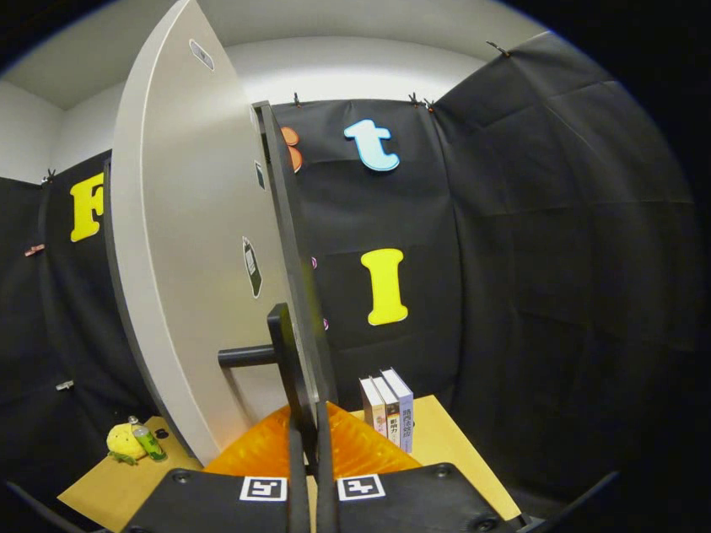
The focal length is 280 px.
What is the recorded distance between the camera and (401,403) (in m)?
0.507

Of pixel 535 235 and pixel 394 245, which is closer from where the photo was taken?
pixel 535 235

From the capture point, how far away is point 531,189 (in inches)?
26.57

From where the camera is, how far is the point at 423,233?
3.160ft

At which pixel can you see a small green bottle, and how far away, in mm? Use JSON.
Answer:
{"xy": [149, 442], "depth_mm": 453}

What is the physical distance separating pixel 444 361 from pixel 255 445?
1034 mm

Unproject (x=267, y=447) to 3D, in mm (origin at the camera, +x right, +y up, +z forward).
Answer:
(-32, -82, 83)

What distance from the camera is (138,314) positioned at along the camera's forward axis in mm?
79

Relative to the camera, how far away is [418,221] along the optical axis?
3.156 ft

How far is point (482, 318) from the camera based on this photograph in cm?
92.5

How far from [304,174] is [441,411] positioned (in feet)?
3.230

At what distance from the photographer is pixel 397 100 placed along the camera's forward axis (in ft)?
3.133

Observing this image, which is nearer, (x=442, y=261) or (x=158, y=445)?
(x=158, y=445)

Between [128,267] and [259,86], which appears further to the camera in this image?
[259,86]

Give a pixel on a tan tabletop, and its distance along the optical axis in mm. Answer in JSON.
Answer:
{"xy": [464, 462], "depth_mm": 456}

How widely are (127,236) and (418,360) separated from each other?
1035mm

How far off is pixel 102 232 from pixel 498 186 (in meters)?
1.394

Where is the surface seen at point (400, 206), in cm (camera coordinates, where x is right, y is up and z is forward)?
(16.2, 24.4, 95.3)

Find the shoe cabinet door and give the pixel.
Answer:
[185, 251]

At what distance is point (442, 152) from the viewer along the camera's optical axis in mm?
974
